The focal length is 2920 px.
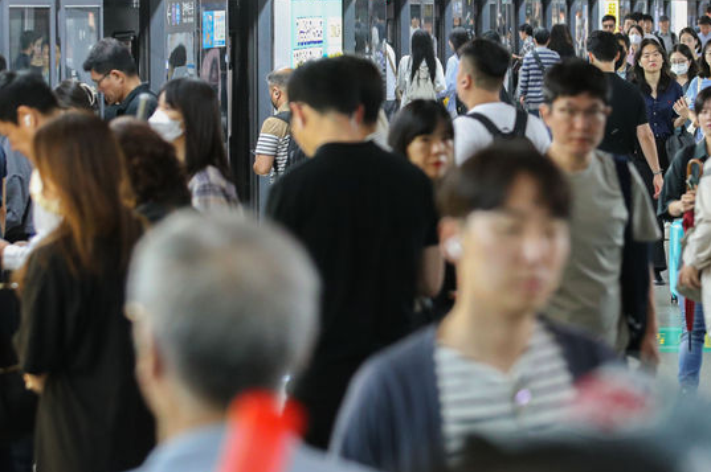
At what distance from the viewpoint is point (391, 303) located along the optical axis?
22.1 feet

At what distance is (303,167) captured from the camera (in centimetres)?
690

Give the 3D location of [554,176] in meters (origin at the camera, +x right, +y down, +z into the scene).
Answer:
(0.28, -0.09, 4.18)

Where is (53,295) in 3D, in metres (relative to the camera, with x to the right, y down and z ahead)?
(-0.65, 0.13, 6.29)

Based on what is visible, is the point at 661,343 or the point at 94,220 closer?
the point at 94,220

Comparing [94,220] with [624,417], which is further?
[94,220]

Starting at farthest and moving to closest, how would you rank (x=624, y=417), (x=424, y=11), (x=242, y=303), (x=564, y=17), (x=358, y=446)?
(x=564, y=17), (x=424, y=11), (x=358, y=446), (x=242, y=303), (x=624, y=417)

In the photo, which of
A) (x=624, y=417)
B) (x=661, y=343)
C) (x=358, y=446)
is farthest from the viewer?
(x=661, y=343)

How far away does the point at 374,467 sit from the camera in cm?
394

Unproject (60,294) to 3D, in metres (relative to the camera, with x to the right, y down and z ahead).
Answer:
(-0.64, 0.13, 6.31)

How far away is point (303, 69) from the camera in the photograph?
729 cm

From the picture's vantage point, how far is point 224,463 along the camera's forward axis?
232cm

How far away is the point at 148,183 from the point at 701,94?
22.3 feet

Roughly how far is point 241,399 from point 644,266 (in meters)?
4.81

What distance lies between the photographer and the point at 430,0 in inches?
1293

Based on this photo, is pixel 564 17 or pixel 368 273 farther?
pixel 564 17

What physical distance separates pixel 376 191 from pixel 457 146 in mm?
3255

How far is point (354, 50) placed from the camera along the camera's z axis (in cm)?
2693

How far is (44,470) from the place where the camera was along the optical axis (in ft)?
21.9

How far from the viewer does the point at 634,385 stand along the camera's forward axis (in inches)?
77.6

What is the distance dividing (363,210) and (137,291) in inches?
145

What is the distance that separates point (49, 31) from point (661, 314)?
4.06 meters

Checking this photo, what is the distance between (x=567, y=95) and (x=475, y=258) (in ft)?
12.0
